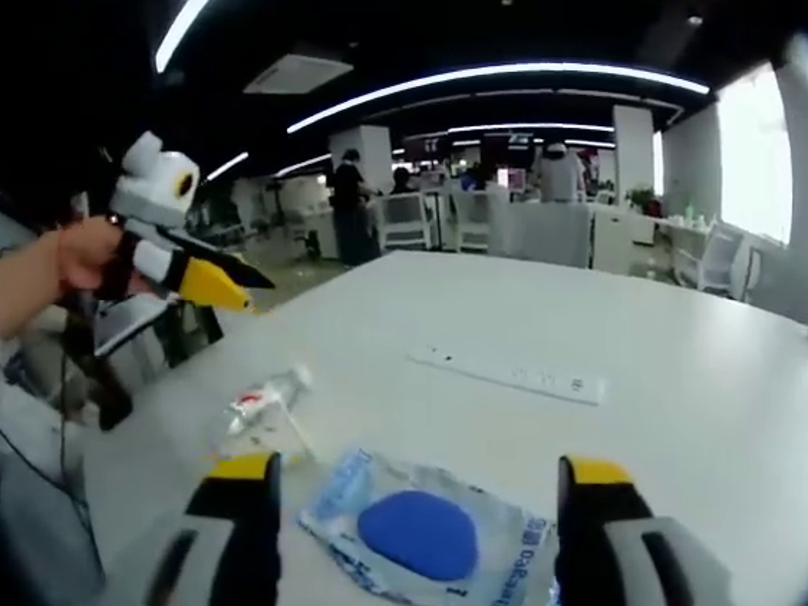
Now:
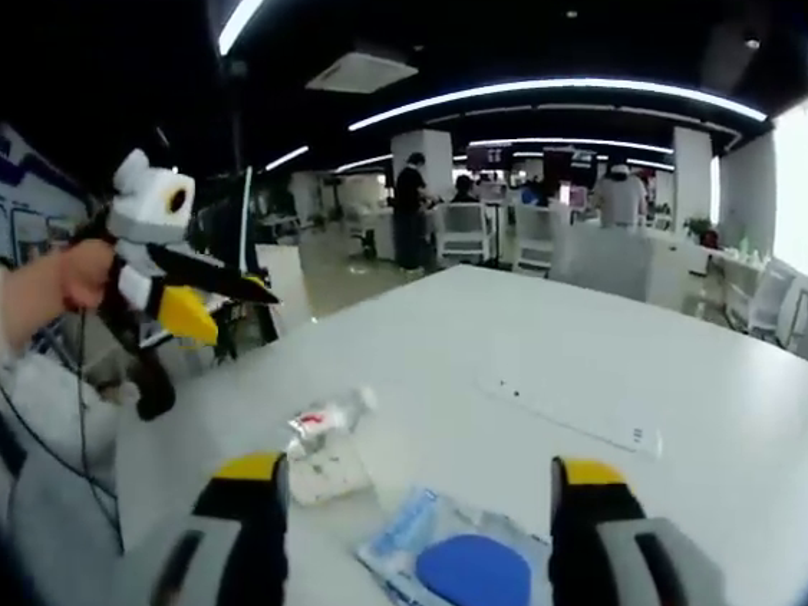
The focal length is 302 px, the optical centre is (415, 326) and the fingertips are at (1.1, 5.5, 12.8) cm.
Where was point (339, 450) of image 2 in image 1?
[274, 422]
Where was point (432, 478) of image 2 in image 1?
[368, 441]
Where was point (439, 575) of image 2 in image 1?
[382, 535]
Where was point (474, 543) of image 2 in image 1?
[412, 499]
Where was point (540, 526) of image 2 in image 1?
[479, 476]
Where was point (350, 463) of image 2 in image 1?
[286, 432]
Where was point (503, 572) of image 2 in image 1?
[445, 527]
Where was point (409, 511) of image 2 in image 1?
[344, 473]
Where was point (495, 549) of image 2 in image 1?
[435, 504]
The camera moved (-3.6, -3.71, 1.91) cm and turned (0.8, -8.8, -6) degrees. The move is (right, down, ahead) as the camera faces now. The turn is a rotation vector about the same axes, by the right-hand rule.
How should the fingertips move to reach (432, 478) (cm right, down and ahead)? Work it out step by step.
In image 1: (368, 441)
Lens distortion: too large to triangulate
Estimated depth ~ 31.1 cm
Right of the camera ~ 2.0 cm
Down from the camera ~ 17.3 cm
From the fingertips = (right, down, depth) - fingertips = (2.0, 17.3, 31.1) - (1.1, 5.5, 12.8) = (0.9, 11.8, 18.3) cm
Between the fingers? no
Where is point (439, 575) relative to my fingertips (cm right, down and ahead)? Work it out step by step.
In image 1: (382, 535)
Lens distortion: too large to triangulate
Estimated depth ~ 19.5 cm
Right of the camera ~ 2.1 cm
Down from the camera ~ 21.6 cm
From the fingertips = (right, down, depth) - fingertips = (2.1, 21.6, 19.5) - (1.1, 5.5, 12.8) = (1.0, 16.1, 6.7) cm
Between the fingers? no
